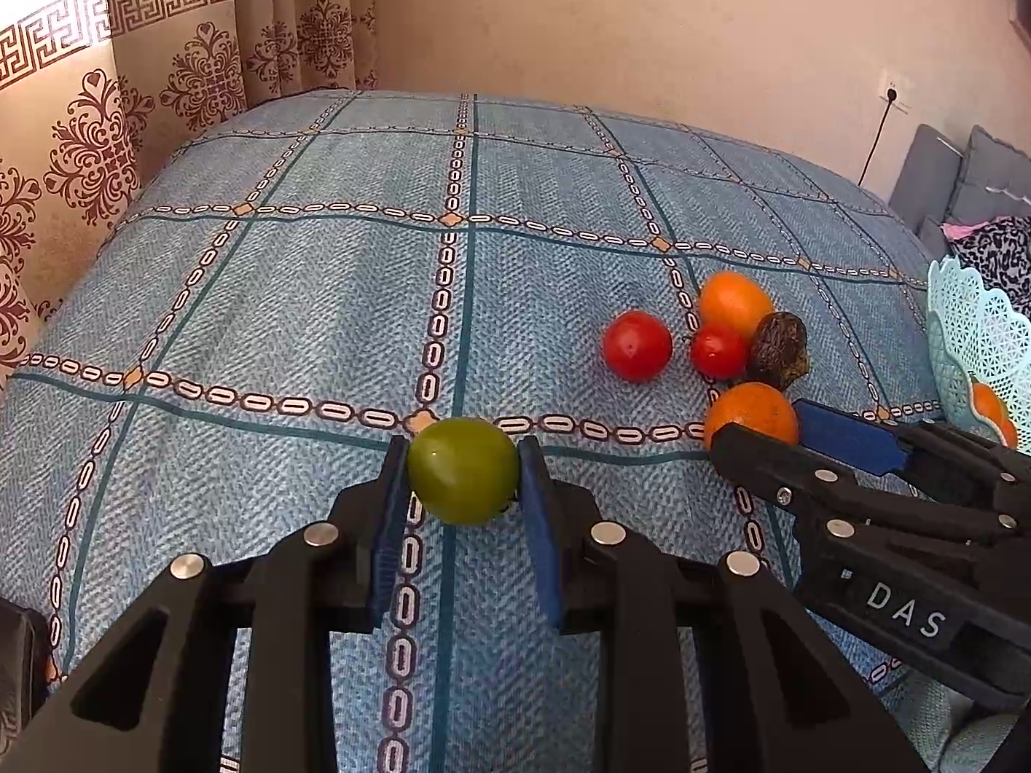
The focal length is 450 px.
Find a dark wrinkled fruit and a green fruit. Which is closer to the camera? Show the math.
Dark wrinkled fruit: at (779, 358), depth: about 15.8 cm
Green fruit: at (463, 464), depth: about 10.8 cm
Depths: 10.8 < 15.8
Closer: green fruit
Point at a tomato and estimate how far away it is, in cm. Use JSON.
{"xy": [637, 342], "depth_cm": 17.0}
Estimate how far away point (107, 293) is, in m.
0.19
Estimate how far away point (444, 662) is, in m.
0.10
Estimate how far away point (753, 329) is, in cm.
17.9
